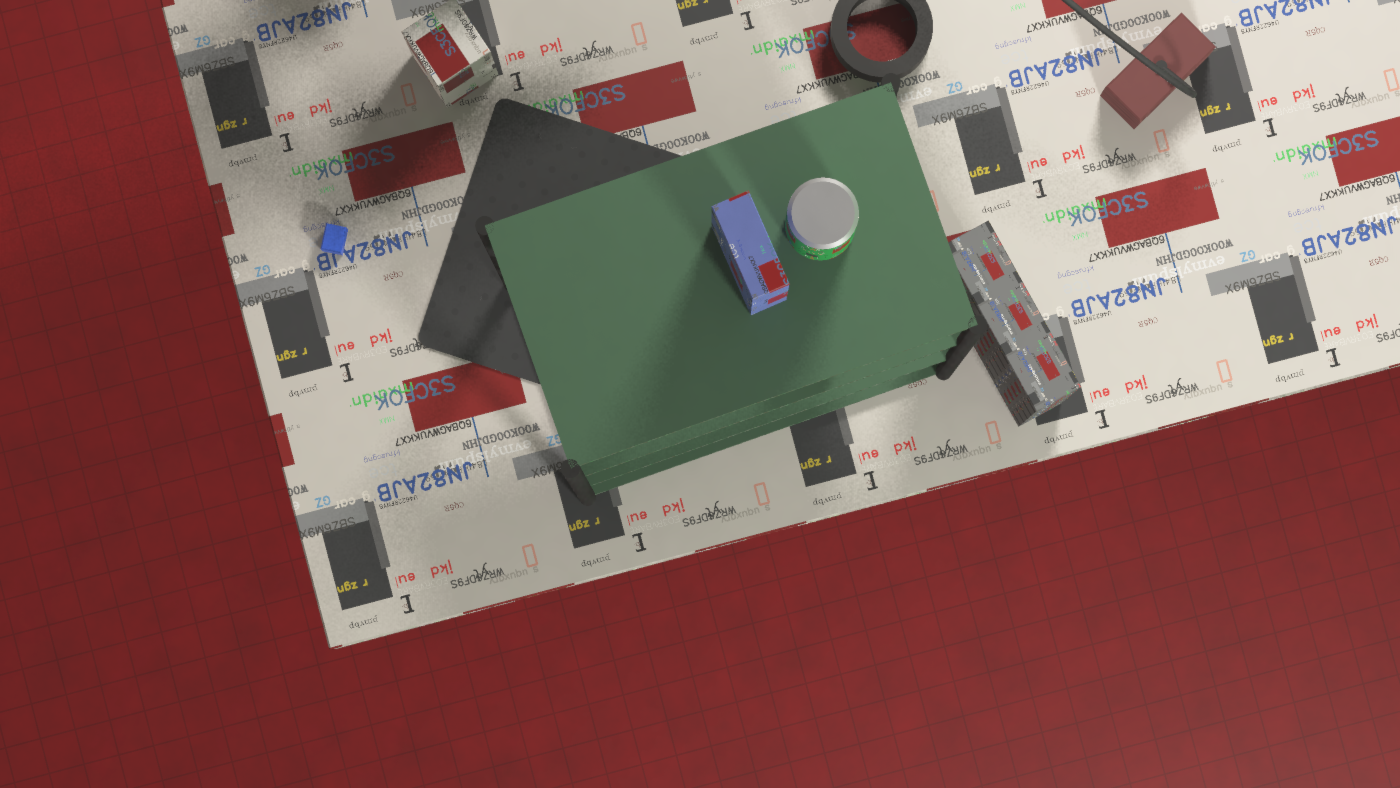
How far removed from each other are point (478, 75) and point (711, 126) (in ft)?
0.870

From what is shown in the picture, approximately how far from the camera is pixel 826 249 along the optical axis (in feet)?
14.565

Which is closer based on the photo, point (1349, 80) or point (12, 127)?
point (1349, 80)

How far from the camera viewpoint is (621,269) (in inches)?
179.25

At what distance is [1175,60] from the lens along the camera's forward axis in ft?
16.917

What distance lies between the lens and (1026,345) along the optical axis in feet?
16.173

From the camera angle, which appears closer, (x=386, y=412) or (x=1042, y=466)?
(x=386, y=412)

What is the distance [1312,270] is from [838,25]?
57.6cm

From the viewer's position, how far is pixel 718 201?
4.557m

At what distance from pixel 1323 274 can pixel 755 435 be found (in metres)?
0.637

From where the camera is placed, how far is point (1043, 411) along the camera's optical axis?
5.124 m

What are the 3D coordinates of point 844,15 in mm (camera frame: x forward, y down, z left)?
(5189, -406, -155)

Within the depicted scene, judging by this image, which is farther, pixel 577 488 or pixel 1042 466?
pixel 1042 466

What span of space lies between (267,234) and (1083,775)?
136.0 cm

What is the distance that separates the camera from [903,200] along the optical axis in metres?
4.557

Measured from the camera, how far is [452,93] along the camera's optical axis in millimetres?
5155

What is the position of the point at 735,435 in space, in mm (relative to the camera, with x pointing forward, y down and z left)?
(5194, 45, -38)

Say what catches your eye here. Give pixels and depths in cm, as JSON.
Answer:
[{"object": "can", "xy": [821, 218], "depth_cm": 443.3}, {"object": "block", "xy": [334, 239], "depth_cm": 519.6}]
